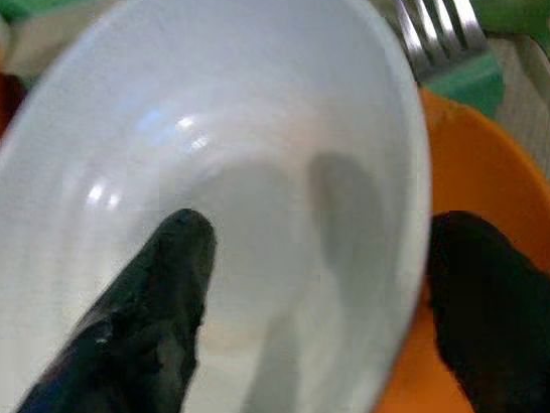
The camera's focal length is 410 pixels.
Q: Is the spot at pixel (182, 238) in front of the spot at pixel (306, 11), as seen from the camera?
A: yes
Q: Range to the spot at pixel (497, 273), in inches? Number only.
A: 2.8
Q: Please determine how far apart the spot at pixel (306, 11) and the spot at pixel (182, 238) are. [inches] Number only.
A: 2.8
